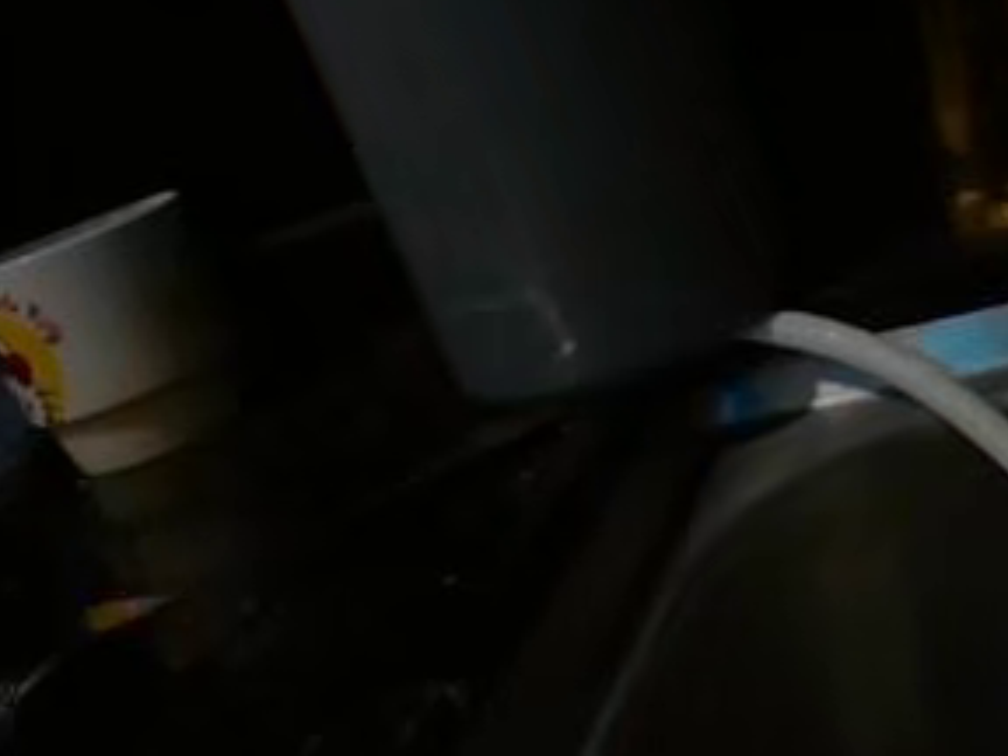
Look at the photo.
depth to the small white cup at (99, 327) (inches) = 19
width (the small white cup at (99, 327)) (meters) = 0.07
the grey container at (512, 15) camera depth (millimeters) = 363
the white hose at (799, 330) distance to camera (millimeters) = 416
